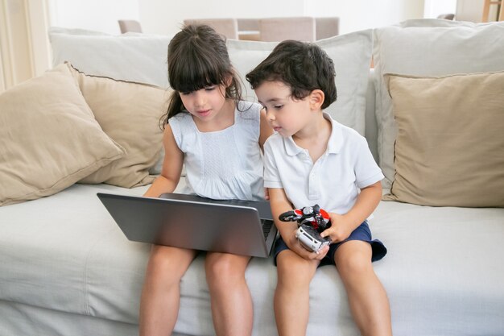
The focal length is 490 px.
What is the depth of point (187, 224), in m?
1.072
